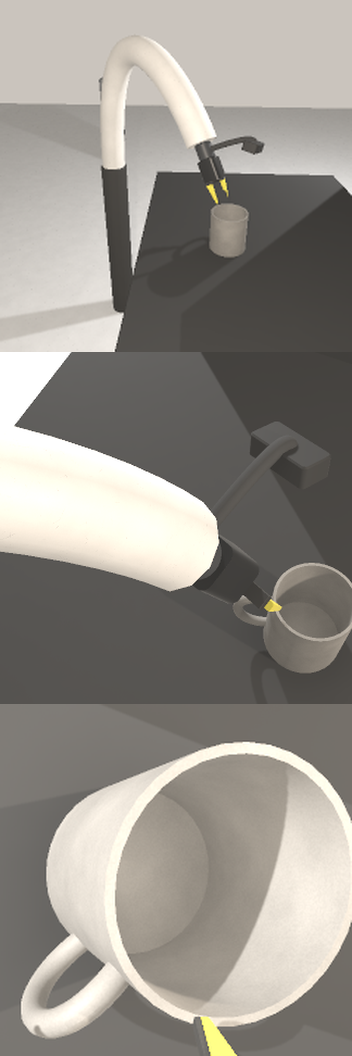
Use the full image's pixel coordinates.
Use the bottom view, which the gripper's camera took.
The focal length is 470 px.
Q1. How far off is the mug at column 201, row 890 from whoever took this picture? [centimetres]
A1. It's about 23.8 cm away.

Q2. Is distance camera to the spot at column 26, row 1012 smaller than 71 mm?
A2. no

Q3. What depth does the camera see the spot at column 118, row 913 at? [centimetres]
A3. 22.1 cm, roughly.

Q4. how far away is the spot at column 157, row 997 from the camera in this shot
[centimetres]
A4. It's about 13.6 cm away.

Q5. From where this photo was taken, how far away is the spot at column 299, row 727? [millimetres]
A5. Its depth is about 259 mm.

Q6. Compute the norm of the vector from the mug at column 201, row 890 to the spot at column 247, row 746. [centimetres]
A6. roughly 10.6 cm

